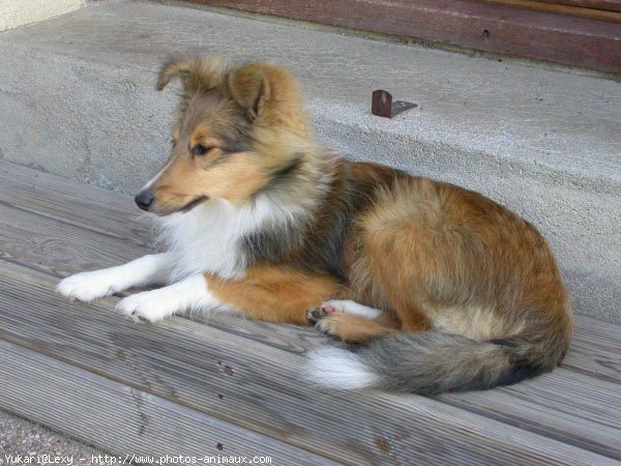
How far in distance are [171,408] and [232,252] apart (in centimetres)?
60

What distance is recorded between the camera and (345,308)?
3.08 m

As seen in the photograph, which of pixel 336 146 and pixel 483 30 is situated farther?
pixel 483 30

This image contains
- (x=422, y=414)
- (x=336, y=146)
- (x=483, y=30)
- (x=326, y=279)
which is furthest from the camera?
(x=483, y=30)

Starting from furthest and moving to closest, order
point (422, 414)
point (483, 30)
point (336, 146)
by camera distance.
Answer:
point (483, 30), point (336, 146), point (422, 414)

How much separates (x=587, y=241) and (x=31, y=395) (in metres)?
2.26

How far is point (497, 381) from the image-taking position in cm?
263

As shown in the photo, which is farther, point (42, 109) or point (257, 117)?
point (42, 109)

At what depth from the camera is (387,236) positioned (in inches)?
117

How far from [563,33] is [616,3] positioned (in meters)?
0.28

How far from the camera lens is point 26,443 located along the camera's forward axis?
323 cm

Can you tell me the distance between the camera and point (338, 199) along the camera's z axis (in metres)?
3.18

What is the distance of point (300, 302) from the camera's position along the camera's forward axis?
10.0ft

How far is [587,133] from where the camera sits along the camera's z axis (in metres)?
3.59

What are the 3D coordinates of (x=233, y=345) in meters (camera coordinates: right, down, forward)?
(-0.26, 0.38, 2.87)

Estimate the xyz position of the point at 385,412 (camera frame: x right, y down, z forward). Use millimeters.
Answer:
(231, 552, 2613)

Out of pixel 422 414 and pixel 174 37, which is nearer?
pixel 422 414

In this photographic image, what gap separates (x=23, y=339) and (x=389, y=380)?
1.53 meters

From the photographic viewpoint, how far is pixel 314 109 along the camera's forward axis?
12.3 ft

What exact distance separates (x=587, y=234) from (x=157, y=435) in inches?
71.1

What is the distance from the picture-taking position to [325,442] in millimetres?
2768

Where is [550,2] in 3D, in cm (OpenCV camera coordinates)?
(122, -117, 433)

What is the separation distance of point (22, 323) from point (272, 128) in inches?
48.8
